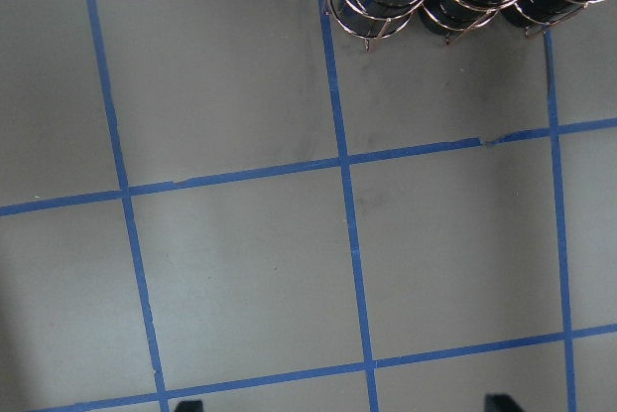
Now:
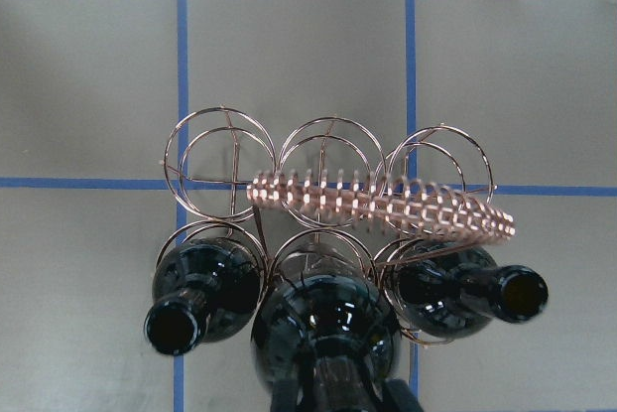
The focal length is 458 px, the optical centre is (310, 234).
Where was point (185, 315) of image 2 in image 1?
out of view
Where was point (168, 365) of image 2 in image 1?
[327, 110]
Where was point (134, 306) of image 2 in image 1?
[288, 58]
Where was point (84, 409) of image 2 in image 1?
[259, 160]
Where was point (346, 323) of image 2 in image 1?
out of view
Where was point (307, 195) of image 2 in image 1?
out of view
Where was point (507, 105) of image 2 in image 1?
out of view
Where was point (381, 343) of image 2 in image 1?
moved
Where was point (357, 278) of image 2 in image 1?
out of view
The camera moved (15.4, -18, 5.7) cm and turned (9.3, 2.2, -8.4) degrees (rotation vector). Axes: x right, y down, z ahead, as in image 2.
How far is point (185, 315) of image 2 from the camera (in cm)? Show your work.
Same point in image 1: out of view, so can't triangulate
Depth by eye ~ 20.9 cm
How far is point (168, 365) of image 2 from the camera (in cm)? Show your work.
Same point in image 1: (327, 110)
Lens distortion: small
With the camera's turn undone = (327, 110) rotated by (-9.3, -2.2, 8.4) degrees = (321, 189)
Shift in y = 189 - 365 = -176 px
Pixels from centre = 189 - 234 = -45 px
Depth = (focal length * move down - pixels from centre * move ahead) / shift = (458 * (-18) - (-45) * 5.7) / (-176) = (-8244 - (-256.5)) / (-176) = -7987.5 / (-176) = 45.4 cm
